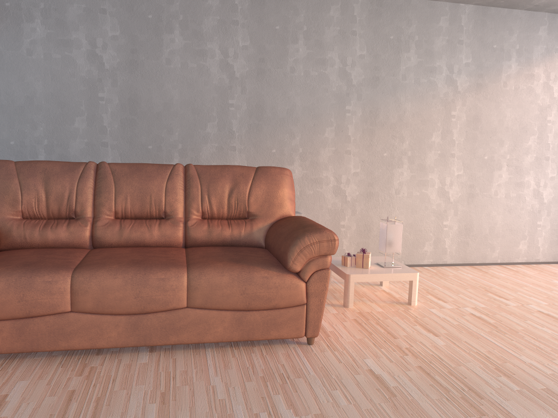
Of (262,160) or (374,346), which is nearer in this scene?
(374,346)

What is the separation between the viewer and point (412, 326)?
119 inches

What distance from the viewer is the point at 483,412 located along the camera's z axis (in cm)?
203

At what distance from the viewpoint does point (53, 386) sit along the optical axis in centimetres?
214

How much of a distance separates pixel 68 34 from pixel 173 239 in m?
2.01

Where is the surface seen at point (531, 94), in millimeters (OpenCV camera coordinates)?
(2464, -1114, 4714)

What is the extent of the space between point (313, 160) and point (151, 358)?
2428 mm

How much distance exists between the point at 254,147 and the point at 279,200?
109 centimetres

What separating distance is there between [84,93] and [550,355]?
12.2 ft

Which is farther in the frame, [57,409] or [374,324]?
[374,324]

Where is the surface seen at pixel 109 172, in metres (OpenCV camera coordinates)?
(-1.08, -0.23, 3.08)

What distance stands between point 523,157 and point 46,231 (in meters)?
4.30

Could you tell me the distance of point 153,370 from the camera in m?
2.32

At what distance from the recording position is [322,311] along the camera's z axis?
2650 millimetres

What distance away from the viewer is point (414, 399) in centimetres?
213

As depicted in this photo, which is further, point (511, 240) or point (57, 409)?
point (511, 240)

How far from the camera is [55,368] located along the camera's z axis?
231cm

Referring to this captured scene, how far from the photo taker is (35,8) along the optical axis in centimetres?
373

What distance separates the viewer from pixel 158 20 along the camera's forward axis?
3925 mm

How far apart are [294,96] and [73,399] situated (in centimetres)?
300

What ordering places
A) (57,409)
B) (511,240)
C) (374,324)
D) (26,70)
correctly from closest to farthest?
(57,409) → (374,324) → (26,70) → (511,240)

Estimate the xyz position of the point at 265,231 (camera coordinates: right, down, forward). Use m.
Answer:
(-0.09, 0.15, 3.20)

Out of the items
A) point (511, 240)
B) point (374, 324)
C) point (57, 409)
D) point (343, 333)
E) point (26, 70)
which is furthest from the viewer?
point (511, 240)
